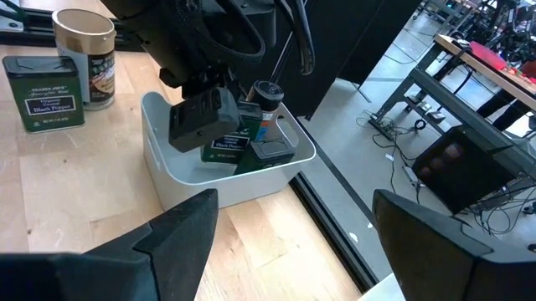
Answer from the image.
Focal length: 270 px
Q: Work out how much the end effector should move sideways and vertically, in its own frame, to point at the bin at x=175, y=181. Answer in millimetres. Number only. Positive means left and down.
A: (99, 58)
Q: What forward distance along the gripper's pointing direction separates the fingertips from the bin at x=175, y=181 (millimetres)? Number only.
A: 130
